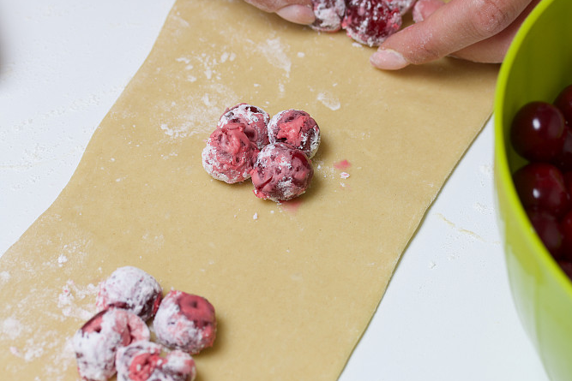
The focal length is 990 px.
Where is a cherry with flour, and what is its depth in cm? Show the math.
Location: (153, 373)
Edge pixels: (117, 368), (195, 378)
Apparent size = √((195 - 117)² + (378 - 368)²) = 79 px
True size ≈ 2.3 cm
Depth = focal length × true size / apparent size = 990 × 2.3 / 79 = 28.8 cm
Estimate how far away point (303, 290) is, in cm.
32.3
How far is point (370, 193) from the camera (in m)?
0.349
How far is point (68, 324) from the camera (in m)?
0.311
